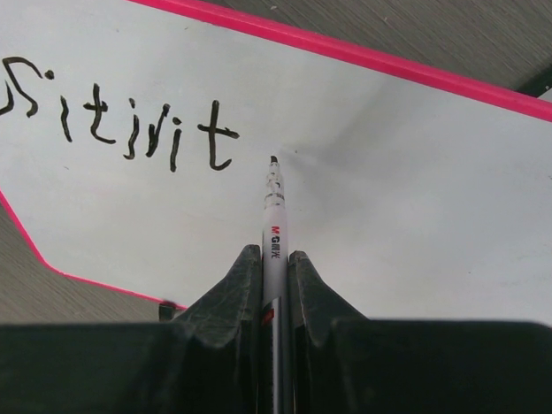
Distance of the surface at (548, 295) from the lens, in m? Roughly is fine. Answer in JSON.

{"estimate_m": 0.24}

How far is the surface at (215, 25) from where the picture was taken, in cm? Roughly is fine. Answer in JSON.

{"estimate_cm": 15}

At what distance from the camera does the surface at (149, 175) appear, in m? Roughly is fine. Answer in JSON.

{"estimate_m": 0.23}

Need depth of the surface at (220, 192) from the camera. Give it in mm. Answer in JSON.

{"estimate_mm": 231}

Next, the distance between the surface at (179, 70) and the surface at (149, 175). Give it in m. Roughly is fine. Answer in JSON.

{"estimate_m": 0.08}

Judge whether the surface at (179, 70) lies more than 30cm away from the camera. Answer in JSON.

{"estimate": false}

